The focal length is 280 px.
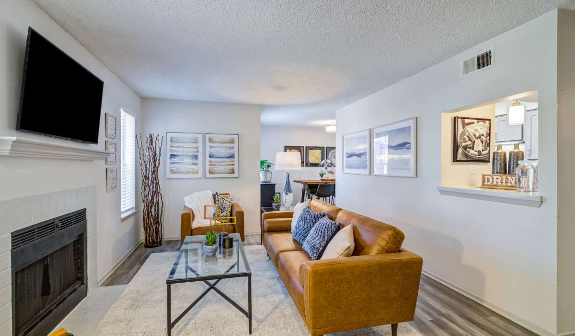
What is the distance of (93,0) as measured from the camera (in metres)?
2.00

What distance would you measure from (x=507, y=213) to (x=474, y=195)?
1.08ft

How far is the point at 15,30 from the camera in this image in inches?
73.9

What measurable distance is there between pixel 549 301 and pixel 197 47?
3675 mm

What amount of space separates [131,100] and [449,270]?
484 centimetres

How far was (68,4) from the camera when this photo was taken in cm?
206

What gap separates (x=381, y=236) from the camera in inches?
83.4

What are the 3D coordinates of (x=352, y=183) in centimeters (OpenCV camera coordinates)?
(118, 28, 505)

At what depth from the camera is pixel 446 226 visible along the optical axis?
3.02m

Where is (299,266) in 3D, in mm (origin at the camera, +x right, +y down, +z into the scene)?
(95, 764, 2172)

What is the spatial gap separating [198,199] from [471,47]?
413 cm

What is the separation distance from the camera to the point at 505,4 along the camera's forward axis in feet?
6.65

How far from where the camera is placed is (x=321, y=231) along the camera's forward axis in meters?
2.63

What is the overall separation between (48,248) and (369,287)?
249 cm

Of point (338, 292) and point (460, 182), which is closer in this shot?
point (338, 292)

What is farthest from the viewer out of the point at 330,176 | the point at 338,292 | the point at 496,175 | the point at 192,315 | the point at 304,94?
the point at 330,176

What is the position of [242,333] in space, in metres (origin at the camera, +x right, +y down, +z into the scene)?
(-0.35, 1.27, 2.15)

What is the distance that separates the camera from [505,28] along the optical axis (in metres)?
2.37

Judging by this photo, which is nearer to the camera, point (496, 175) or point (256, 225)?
point (496, 175)

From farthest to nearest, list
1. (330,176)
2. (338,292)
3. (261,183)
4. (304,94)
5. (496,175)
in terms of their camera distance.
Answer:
(330,176) > (261,183) > (304,94) > (496,175) > (338,292)

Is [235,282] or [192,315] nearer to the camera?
[192,315]

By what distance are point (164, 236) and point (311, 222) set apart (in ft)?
10.3

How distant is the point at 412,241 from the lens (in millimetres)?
3518
